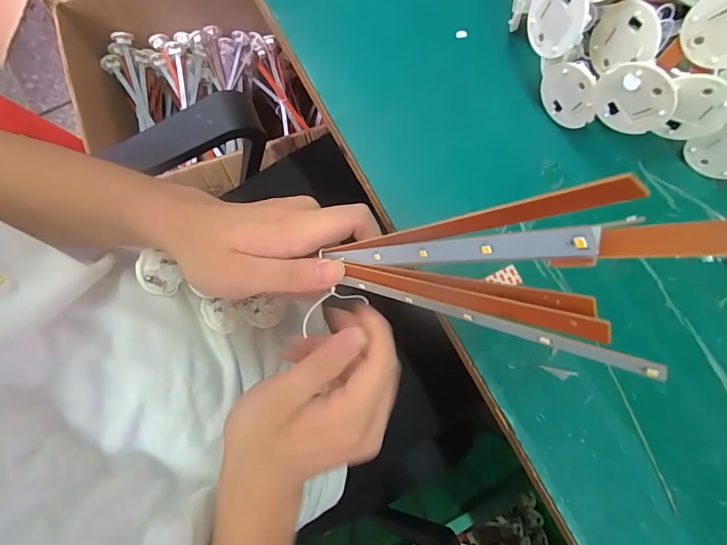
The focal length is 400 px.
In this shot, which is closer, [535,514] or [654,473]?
[654,473]

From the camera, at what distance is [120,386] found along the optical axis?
0.802 ft

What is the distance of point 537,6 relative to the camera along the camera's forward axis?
0.729 feet

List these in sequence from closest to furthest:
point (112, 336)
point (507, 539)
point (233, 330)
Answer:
point (112, 336), point (233, 330), point (507, 539)

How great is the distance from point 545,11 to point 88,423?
0.339m

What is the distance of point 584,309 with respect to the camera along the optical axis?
0.134 metres

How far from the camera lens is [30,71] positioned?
3.697 ft

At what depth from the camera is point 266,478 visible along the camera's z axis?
0.717 feet

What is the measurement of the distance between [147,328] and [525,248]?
0.253 meters

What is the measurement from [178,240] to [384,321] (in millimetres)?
132

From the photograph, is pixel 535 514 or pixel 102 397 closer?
pixel 102 397

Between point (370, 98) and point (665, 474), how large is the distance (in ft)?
1.738

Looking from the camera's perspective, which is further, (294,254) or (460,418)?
(460,418)

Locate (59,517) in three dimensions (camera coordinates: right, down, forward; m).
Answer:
(-0.131, 0.105, 0.172)

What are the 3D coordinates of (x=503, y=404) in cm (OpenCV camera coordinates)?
(8.0, 7.5, 22.7)

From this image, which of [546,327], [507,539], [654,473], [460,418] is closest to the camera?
[546,327]

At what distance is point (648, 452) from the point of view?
0.222 m

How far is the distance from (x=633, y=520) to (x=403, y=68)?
0.510 meters

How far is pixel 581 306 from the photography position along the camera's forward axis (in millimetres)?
135

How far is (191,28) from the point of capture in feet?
2.709

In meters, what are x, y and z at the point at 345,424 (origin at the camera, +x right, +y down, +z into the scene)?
(-0.009, 0.079, 0.208)

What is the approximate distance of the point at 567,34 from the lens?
0.212m

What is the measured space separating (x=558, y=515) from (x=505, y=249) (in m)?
0.173
